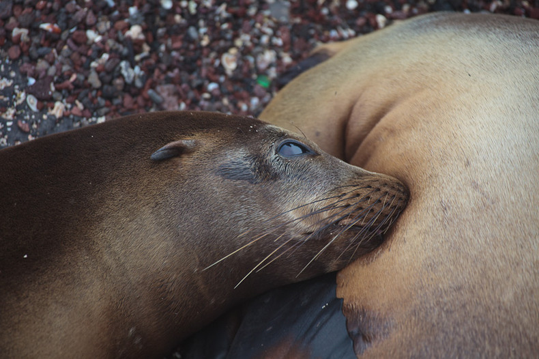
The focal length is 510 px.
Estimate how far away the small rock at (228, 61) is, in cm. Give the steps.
Edges: (230, 48), (229, 75)
True size ≈ 23.1 cm
Apparent size = √((230 − 229)² + (75 − 48)²) = 27 px
Depth = focal length × true size / apparent size = 510 × 23.1 / 27 = 436.3 cm
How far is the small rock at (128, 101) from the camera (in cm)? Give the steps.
Edges: (127, 93), (127, 108)
True size ≈ 12.0 cm
Apparent size = 108 − 93 = 15 px
Depth = focal length × true size / apparent size = 510 × 12.0 / 15 = 408.0 cm
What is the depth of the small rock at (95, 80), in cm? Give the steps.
Edges: (91, 69), (99, 88)
True size ≈ 15.5 cm
Apparent size = √((99 − 91)² + (88 − 69)²) = 21 px
Depth = focal length × true size / apparent size = 510 × 15.5 / 21 = 376.4 cm
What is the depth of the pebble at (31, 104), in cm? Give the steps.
Edges: (31, 94), (32, 111)
True size ≈ 11.9 cm
Apparent size = √((32 − 31)² + (111 − 94)²) = 17 px
Depth = focal length × true size / apparent size = 510 × 11.9 / 17 = 357.0 cm
